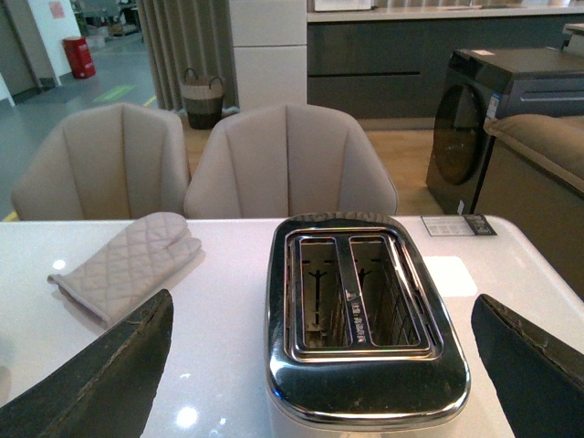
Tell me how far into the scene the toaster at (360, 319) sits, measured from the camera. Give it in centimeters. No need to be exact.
30 cm

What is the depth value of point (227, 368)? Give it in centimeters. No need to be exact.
48 cm

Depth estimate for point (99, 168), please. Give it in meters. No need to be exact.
0.96 m

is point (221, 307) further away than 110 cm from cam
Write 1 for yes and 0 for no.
0

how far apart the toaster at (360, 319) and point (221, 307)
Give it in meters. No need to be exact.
0.32 m

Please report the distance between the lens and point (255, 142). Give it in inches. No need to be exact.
35 in

